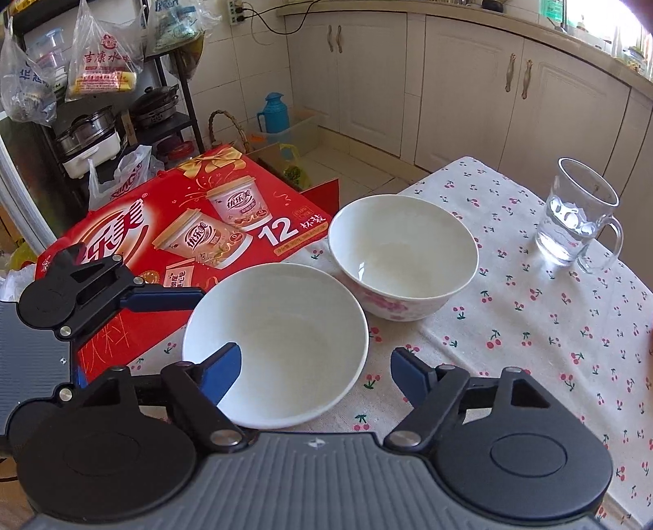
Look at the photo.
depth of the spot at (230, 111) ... 5 ft
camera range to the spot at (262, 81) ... 5 ft
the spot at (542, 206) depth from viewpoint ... 1 ft
